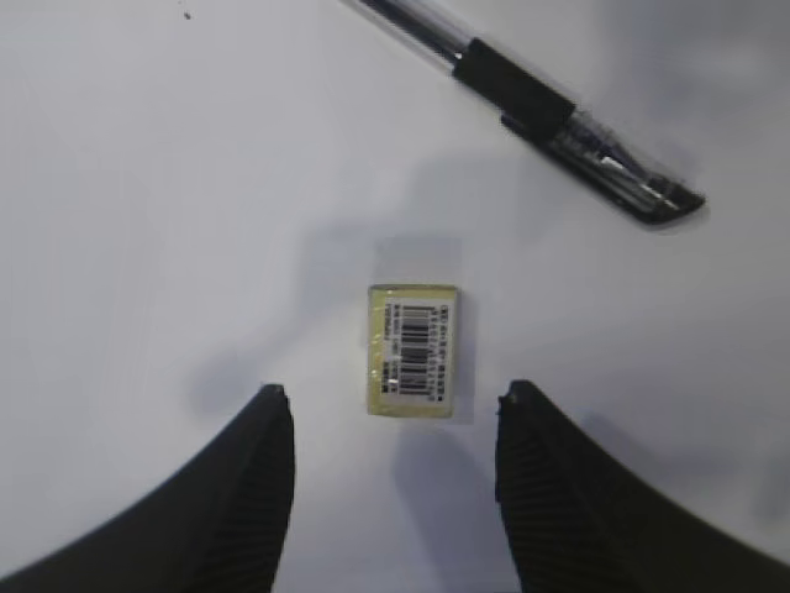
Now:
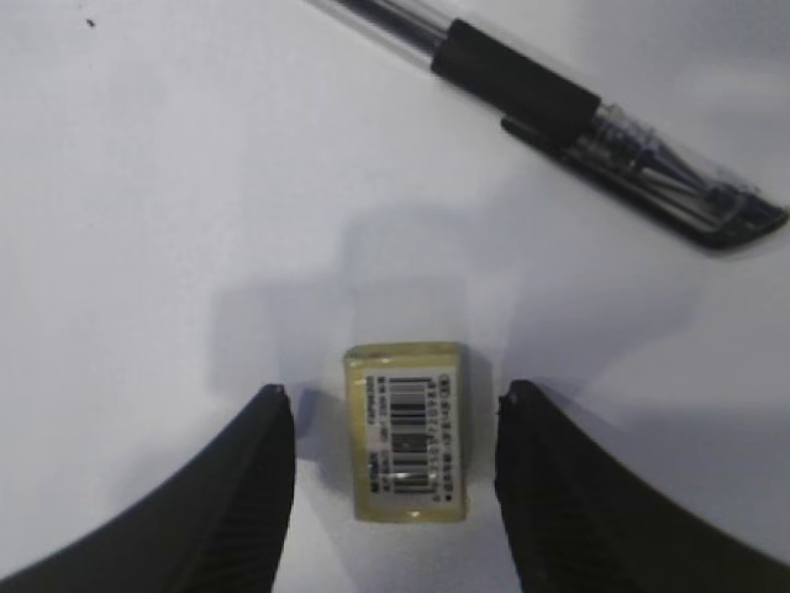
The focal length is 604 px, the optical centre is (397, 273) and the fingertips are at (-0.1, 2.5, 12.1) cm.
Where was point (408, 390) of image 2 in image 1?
[416, 315]
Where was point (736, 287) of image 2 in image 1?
[664, 254]
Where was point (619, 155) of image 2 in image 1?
[585, 148]
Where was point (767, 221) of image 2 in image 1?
[687, 204]
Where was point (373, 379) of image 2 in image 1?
[391, 306]
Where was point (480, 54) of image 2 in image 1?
[490, 66]
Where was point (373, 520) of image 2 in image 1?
[380, 414]
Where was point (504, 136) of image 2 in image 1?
[502, 129]
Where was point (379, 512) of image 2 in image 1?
[386, 408]
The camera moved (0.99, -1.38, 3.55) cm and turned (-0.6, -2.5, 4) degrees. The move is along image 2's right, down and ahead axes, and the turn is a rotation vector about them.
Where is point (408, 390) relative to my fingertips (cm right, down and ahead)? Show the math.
In image 1: (416, 315)
Lens distortion: small
With the camera's turn undone = (416, 315) rotated by (0.6, 2.5, -4) degrees = (445, 306)
Disparity in y = 306 - 390 = -84 px
Pixels from centre = 306 - 273 = 33 px
Depth = (focal length × move down - pixels from centre × move ahead) / disparity = (604 × (-1.38) - 33 × 3.55) / (-84) = (-833.52 - 117.15) / (-84) = -950.67 / (-84) = 11.3 cm
Right of the camera = (x - centre x) × depth / focal length = (408 - 397) × 11.3 / 604 = 0.2 cm
Down from the camera = (y - centre y) × depth / focal length = (390 - 273) × 11.3 / 604 = 2.2 cm
From the fingertips = (right, down, depth) - fingertips = (0.2, 2.2, 11.3) - (-0.1, 2.5, 12.1) = (0.3, -0.3, -0.8) cm
Would closing now pinch that exact spot? yes
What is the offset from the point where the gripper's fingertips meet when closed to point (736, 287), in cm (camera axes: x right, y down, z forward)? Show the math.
In image 1: (664, 254)
Lens distortion: small
With the camera's turn undone = (664, 254) rotated by (0.6, 2.5, -4) degrees = (694, 227)
Disparity in y = 227 - 287 = -60 px
Pixels from centre = 227 - 273 = -46 px
Depth = (focal length × move down - pixels from centre × move ahead) / disparity = (604 × (-1.38) - (-46) × 3.55) / (-60) = (-833.52 - (-163.3)) / (-60) = -670.22 / (-60) = 11.2 cm
Right of the camera = (x - centre x) × depth / focal length = (736 - 397) × 11.2 / 604 = 6.3 cm
Down from the camera = (y - centre y) × depth / focal length = (287 - 273) × 11.2 / 604 = 0.3 cm
From the fingertips = (right, down, depth) - fingertips = (6.3, 0.3, 11.2) - (-0.1, 2.5, 12.1) = (6.4, -2.2, -0.9) cm
Would closing now pinch that exact spot? no
